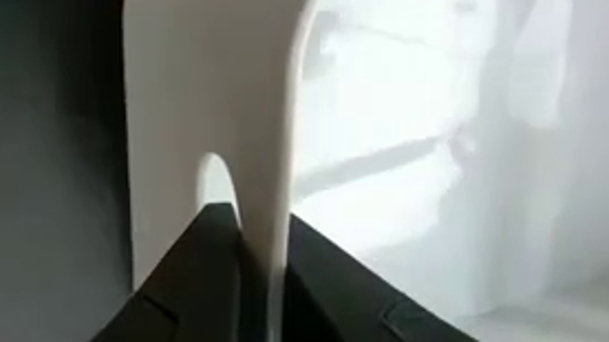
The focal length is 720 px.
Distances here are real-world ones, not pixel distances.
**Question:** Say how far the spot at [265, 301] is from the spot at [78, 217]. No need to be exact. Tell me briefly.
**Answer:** It's about 16 cm.

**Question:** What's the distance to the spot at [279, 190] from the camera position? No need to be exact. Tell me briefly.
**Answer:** Its depth is about 9 cm.

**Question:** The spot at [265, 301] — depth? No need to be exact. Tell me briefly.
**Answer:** I'd estimate 9 cm.

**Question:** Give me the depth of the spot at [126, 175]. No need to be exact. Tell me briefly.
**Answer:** Somewhere near 24 cm.

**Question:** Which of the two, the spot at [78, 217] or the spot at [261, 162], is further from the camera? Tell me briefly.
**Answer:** Farther: the spot at [78, 217]

